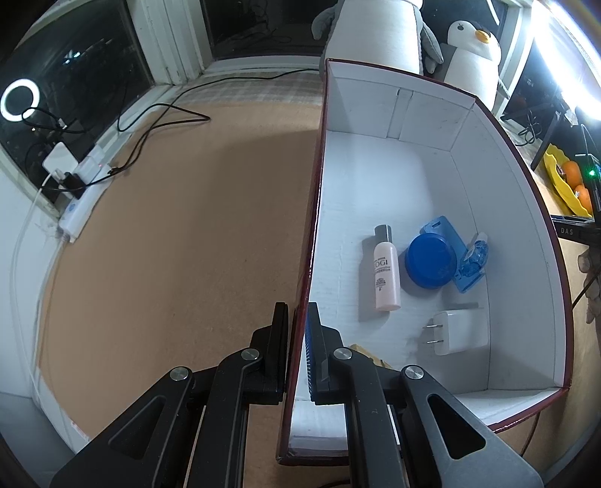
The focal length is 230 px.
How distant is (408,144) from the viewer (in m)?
0.259

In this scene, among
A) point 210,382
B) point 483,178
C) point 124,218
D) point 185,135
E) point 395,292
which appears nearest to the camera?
point 210,382

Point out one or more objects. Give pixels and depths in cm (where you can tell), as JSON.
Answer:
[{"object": "white charger plug", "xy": [456, 332], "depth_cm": 13.9}, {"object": "power strip", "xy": [81, 203]}, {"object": "blue round lid", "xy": [430, 261], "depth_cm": 17.4}, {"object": "pink bottle", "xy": [385, 272], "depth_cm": 16.9}]

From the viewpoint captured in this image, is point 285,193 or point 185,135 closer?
point 285,193

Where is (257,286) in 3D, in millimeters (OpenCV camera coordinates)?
(-32, 30, 187)

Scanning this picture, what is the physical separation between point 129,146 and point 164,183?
17.0 centimetres

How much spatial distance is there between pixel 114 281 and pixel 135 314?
0.052 metres

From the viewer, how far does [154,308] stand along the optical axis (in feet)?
0.591

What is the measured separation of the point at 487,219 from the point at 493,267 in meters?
0.052

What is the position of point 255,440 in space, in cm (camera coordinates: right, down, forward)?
(-3.2, 14.8, 13.1)

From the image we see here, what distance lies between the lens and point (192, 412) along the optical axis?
0.057 metres

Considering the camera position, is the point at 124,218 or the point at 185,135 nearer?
the point at 124,218

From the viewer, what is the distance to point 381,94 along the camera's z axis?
8.23 inches

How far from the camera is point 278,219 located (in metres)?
0.214

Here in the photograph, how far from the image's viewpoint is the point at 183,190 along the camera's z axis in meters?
0.237

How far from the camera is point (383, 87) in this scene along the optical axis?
19.9 cm

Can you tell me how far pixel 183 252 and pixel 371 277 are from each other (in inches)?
6.79

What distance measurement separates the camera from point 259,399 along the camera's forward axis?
0.066 meters
